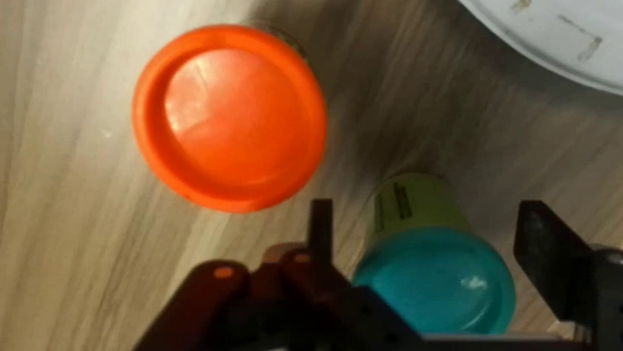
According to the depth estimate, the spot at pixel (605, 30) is 14 centimeters from the camera.
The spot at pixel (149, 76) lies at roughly 12 centimeters from the camera.
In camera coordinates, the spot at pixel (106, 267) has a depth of 22 centimeters.
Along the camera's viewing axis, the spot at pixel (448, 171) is 19 centimeters out.
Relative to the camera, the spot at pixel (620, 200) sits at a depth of 19 centimeters.
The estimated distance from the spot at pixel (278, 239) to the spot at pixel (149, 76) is 10 centimeters.
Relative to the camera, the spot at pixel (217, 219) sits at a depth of 21 centimeters.
